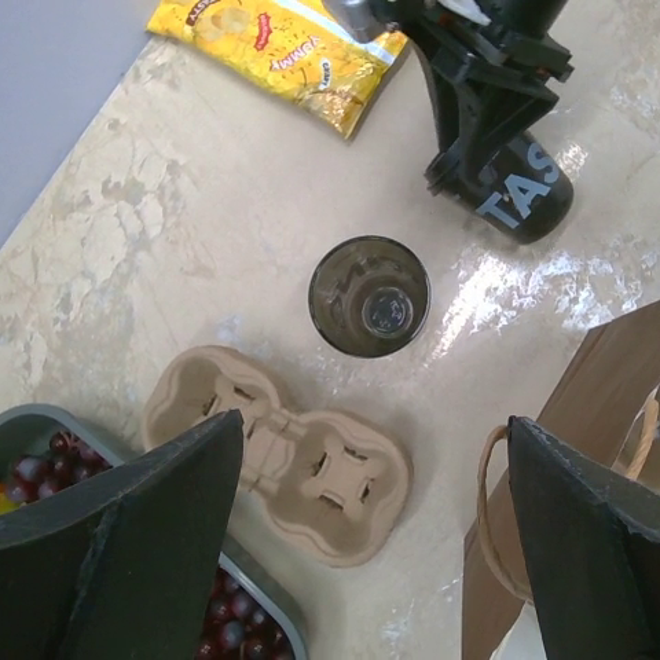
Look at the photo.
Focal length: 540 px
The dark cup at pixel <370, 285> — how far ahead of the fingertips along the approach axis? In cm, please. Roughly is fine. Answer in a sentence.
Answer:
The axial distance from the jaws to the dark cup at pixel <370, 285> is 27 cm.
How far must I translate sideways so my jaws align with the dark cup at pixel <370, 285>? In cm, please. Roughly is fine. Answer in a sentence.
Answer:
Laterally, the dark cup at pixel <370, 285> lies away from the gripper tips by 2 cm left.
